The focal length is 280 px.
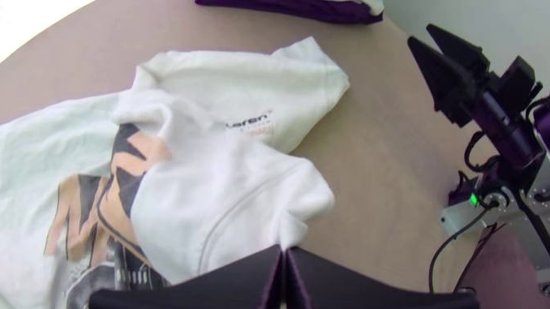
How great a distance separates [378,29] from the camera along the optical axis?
20.06 inches

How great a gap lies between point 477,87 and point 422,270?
252 mm

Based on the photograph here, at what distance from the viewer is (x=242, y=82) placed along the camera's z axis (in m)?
0.32

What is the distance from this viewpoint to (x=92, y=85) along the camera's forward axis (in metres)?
0.31

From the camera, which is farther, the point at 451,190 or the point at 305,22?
the point at 305,22

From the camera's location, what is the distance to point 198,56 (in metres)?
0.31

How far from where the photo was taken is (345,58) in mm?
438

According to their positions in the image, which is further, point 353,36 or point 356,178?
point 353,36

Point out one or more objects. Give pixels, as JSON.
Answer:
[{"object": "white t-shirt", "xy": [229, 198]}]

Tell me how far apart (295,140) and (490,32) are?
1.54 metres

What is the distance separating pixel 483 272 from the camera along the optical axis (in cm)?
58.6

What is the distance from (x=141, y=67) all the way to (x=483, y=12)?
1656 mm

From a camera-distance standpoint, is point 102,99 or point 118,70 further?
point 118,70

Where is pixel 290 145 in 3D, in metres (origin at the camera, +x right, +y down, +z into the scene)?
(0.018, -0.010, 0.325)

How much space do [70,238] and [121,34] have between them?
294 mm

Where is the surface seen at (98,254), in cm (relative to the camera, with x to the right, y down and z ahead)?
(-18.4, 9.9, 23.5)

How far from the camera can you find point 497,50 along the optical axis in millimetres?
1102

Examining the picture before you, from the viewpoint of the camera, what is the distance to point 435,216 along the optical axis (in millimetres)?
367
